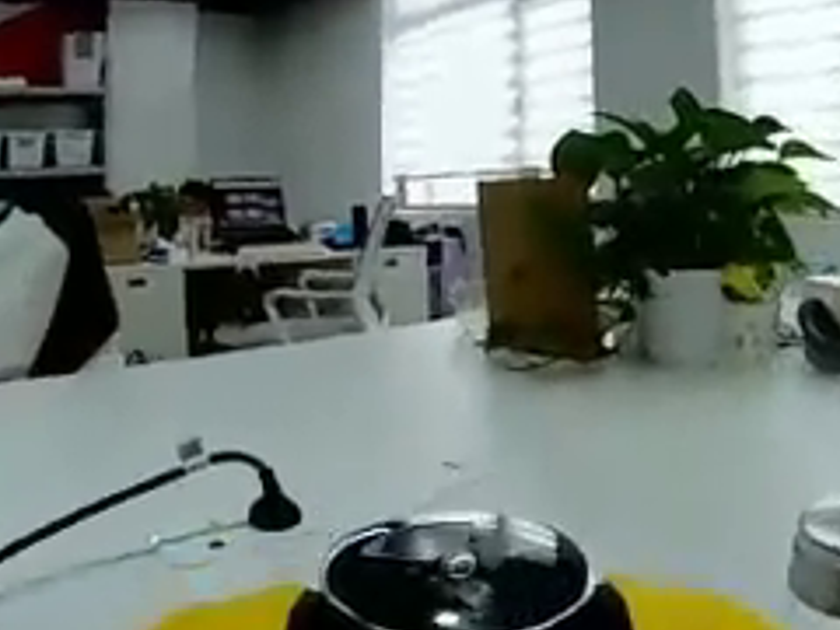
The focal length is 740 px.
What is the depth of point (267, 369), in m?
0.97
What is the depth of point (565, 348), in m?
1.01
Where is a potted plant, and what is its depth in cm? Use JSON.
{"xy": [694, 201], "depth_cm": 90.5}
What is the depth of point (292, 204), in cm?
533.4
